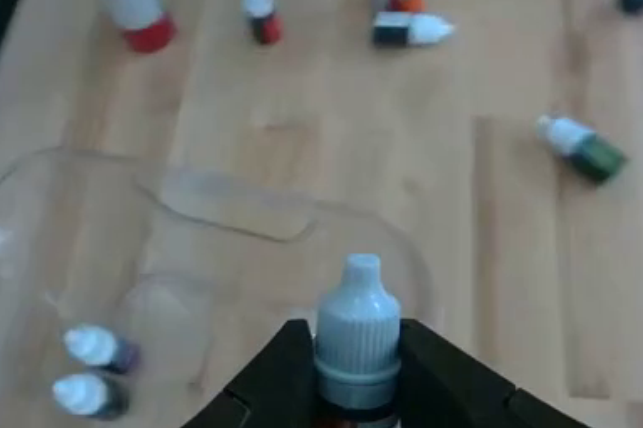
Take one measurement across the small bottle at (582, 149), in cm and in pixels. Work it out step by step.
Physical span ≈ 5.3 cm
Opposite edges: (540, 117), (615, 174)
Span in the image = √((615 − 540)² + (174 − 117)²) = 94 px
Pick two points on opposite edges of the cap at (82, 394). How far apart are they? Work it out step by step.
Physical span ≈ 2.3 cm
Opposite edges: (54, 394), (108, 394)
Span in the image = 108 − 54 = 54 px
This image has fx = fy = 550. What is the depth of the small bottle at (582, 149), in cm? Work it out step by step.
Distance = focal length × physical span / span in the image = 550 × 5.3 / 94 = 31.0 cm
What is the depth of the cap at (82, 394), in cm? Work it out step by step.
Distance = focal length × physical span / span in the image = 550 × 2.3 / 54 = 23.4 cm
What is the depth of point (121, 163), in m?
0.33
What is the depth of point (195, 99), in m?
0.34
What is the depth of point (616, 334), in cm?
26.3
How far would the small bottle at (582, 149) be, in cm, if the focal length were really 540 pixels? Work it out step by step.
Distance = focal length × physical span / span in the image = 540 × 5.3 / 94 = 30.4 cm
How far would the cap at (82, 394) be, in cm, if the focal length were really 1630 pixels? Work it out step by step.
Distance = focal length × physical span / span in the image = 1630 × 2.3 / 54 = 69.4 cm
